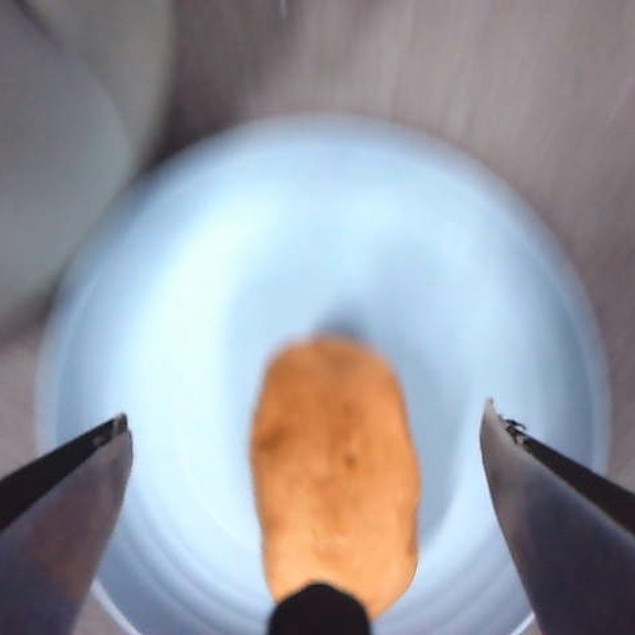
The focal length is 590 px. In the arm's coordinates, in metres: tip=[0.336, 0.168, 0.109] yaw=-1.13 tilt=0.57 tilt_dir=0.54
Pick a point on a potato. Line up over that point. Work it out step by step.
Potato: at (335, 478)
Spot straight below the gripper: (316, 432)
Error right in the image ≈ 0.006 m
Error up in the image ≈ -0.013 m
Image right, in the arm's axes = (cos(yaw), sin(yaw)) = (cos(-1.13), sin(-1.13)) = (0.427, -0.904)
Image up, in the arm's axes = (-sin(yaw), cos(yaw)) = (0.904, 0.427)
Move = error right * image right + error up * image up = 0.006 * (0.427, -0.904) + (-0.013) * (0.904, 0.427) = (-0.009, -0.011) m
Goal = tip + move = (0.336, 0.168) + (-0.009, -0.011) = (0.327, 0.157) m
Distance to move = sqrt((-0.009)^2 + (-0.011)^2) = 0.014 m
Lined up to begin with (within 0.02 m)? 0.014 < 0.02, so yes
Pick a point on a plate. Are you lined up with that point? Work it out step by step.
Plate: at (208, 332)
Spot straight below the gripper: (316, 432)
Error right in the image ≈ -0.045 m
Error up in the image ≈ 0.039 m
Image right, in the arm's axes = (cos(yaw), sin(yaw)) = (cos(-1.13), sin(-1.13)) = (0.427, -0.904)
Image up, in the arm's axes = (-sin(yaw), cos(yaw)) = (0.904, 0.427)
Move = error right * image right + error up * image up = -0.045 * (0.427, -0.904) + 0.039 * (0.904, 0.427) = (0.016, 0.057) m
Goal = tip + move = (0.336, 0.168) + (0.016, 0.057) = (0.352, 0.225) m
Distance to move = sqrt(0.016^2 + 0.057^2) = 0.059 m
Lined up (within 0.02 m)? 0.059 >= 0.02, so no
